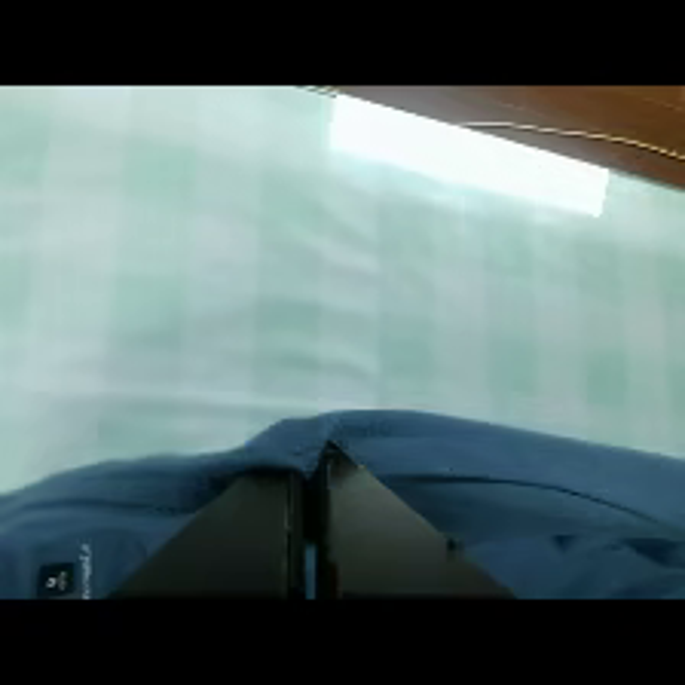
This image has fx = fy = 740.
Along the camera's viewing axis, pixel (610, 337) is 0.530 meters out.
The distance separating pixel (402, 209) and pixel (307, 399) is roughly 0.144 meters.
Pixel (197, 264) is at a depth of 0.412 meters.
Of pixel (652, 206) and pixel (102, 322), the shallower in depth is pixel (102, 322).
